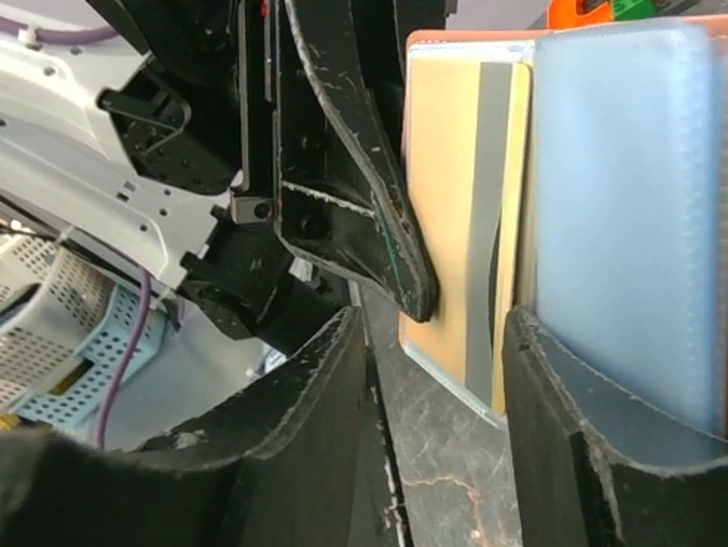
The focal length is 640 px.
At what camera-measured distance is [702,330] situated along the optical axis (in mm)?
85

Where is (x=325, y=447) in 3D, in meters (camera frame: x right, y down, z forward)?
(-0.005, 0.025, 0.095)

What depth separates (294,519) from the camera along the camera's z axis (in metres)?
0.08

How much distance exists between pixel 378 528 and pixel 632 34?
38.7 centimetres

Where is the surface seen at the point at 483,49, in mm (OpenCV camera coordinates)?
(28, -52, 144)

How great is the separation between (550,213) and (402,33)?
121 millimetres

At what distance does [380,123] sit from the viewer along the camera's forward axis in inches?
7.85

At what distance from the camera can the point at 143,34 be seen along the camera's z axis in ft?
0.94

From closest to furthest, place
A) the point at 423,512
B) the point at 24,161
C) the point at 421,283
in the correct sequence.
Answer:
1. the point at 421,283
2. the point at 423,512
3. the point at 24,161

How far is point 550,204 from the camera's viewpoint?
0.378ft

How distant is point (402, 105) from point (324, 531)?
15.0 cm

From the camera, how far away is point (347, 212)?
216 millimetres

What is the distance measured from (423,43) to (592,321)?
0.10 meters

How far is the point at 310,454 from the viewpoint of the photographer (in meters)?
0.08

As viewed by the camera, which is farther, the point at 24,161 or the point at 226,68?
the point at 24,161

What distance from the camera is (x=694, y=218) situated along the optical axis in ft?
0.27

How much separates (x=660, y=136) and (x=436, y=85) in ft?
0.29

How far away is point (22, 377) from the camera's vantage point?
851mm

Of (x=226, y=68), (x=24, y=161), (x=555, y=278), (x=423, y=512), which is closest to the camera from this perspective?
(x=555, y=278)

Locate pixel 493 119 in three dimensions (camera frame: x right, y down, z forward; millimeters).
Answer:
(30, -35, 142)

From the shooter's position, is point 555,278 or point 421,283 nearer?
point 555,278

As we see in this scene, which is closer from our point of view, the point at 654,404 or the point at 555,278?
the point at 654,404

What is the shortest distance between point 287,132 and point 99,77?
18.3cm
